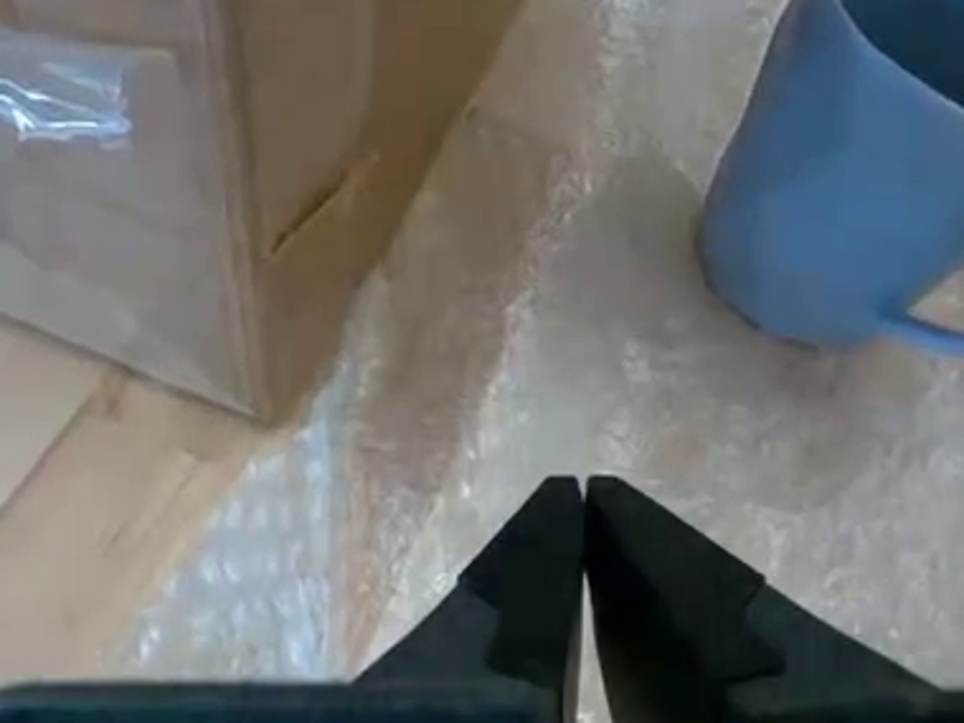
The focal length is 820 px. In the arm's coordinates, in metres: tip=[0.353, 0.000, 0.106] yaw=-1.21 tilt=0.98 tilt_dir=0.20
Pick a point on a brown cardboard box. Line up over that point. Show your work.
Brown cardboard box: pixel (100, 107)
Spot straight below the gripper: (455, 696)
Offset right in the picture ~ -0.082 m
Offset up in the picture ~ 0.072 m
Picture right, in the arm's axes = (cos(yaw), sin(yaw)) = (cos(-1.21), sin(-1.21)) = (0.353, -0.936)
Picture up, in the arm's axes = (-sin(yaw), cos(yaw)) = (0.936, 0.353)
Move = offset right * picture right + offset up * picture up = -0.082 * (0.353, -0.936) + 0.072 * (0.936, 0.353) = (0.038, 0.102) m
Target = tip + move = (0.353, 0.000) + (0.038, 0.102) = (0.391, 0.102) m
Length of the move = sqrt(0.038**2 + 0.102**2) = 0.109 m
Lined up already (within 0.02 m)? 0.109 >= 0.02, so no
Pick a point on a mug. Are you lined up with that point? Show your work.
Mug: pixel (962, 156)
Spot straight below the gripper: (455, 696)
Offset right in the picture ~ 0.096 m
Offset up in the picture ~ 0.098 m
Picture right, in the arm's axes = (cos(yaw), sin(yaw)) = (cos(-1.21), sin(-1.21)) = (0.353, -0.936)
Picture up, in the arm's axes = (-sin(yaw), cos(yaw)) = (0.936, 0.353)
Move = offset right * picture right + offset up * picture up = 0.096 * (0.353, -0.936) + 0.098 * (0.936, 0.353) = (0.126, -0.055) m
Target = tip + move = (0.353, 0.000) + (0.126, -0.055) = (0.479, -0.055) m
Length of the move = sqrt(0.126**2 + (-0.055)**2) = 0.137 m
Lined up (within 0.02 m)? 0.137 >= 0.02, so no
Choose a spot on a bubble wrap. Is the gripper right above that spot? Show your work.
Bubble wrap: pixel (922, 483)
Spot straight below the gripper: (455, 696)
Offset right in the picture ~ 0.138 m
Offset up in the picture ~ 0.065 m
Picture right, in the arm's axes = (cos(yaw), sin(yaw)) = (cos(-1.21), sin(-1.21)) = (0.353, -0.936)
Picture up, in the arm's axes = (-sin(yaw), cos(yaw)) = (0.936, 0.353)
Move = offset right * picture right + offset up * picture up = 0.138 * (0.353, -0.936) + 0.065 * (0.936, 0.353) = (0.110, -0.106) m
Target = tip + move = (0.353, 0.000) + (0.110, -0.106) = (0.463, -0.106) m
Length of the move = sqrt(0.110**2 + (-0.106)**2) = 0.153 m
Lined up (within 0.02 m)? 0.153 >= 0.02, so no
